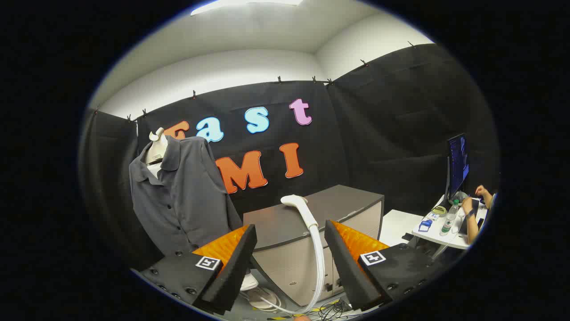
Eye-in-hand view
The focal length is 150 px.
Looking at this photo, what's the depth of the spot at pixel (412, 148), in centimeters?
Depth: 76.8 cm.
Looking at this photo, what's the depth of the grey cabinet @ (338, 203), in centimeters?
Depth: 56.7 cm.
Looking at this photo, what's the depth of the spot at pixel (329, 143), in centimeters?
Depth: 141.0 cm.
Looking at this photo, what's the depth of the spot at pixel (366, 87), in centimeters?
Depth: 94.7 cm.
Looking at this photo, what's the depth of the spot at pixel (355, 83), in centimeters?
Depth: 103.5 cm.
